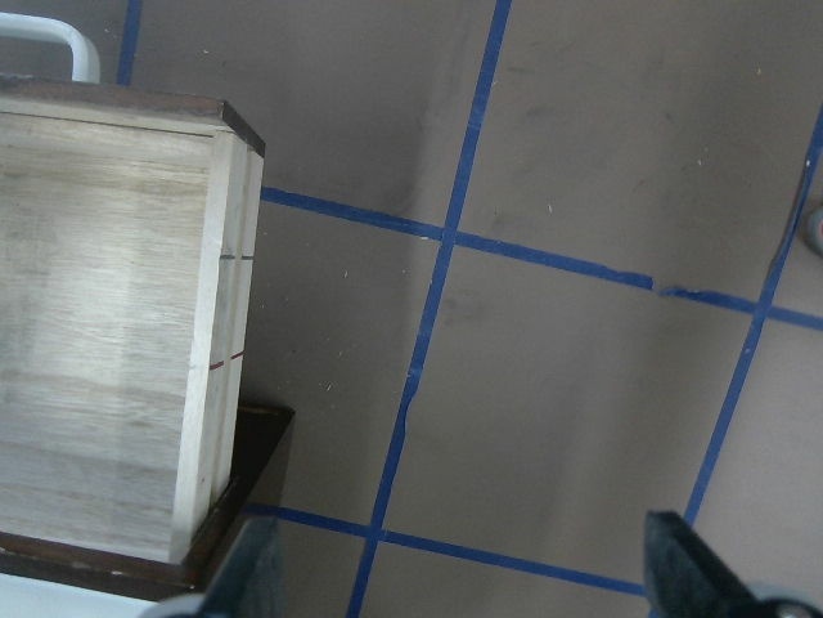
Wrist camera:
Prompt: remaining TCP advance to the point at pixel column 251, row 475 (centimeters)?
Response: approx. 18.1 centimeters

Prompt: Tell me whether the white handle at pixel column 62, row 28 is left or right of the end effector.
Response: left

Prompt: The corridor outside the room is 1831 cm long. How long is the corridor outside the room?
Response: 1831 cm

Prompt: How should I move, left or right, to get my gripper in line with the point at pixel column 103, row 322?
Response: left

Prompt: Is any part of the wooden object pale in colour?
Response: Yes, much of the wood is pale.

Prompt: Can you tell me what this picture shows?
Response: A wooden box-like object with pale and dark brown wood sits at the left on a grey-brown surface crossed by blue lines, with dark gripper fingers at the bottom edge.

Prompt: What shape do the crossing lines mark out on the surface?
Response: They mark out rectangles in a grid.

